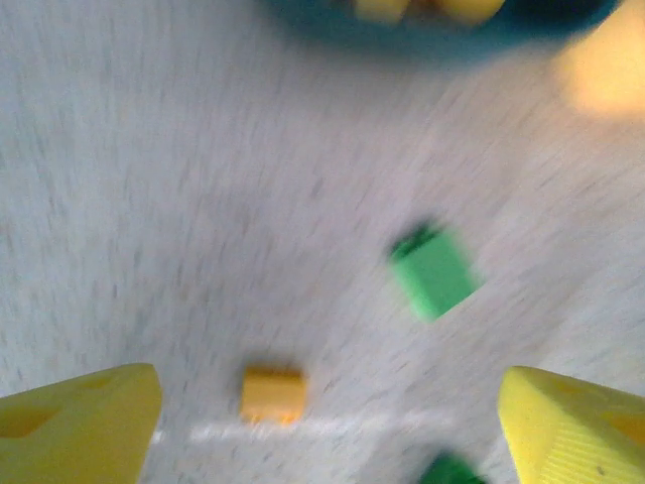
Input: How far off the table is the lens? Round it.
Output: 8 inches.
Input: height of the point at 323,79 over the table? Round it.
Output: 0 inches.
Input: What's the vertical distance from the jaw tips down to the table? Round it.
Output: 4 inches.
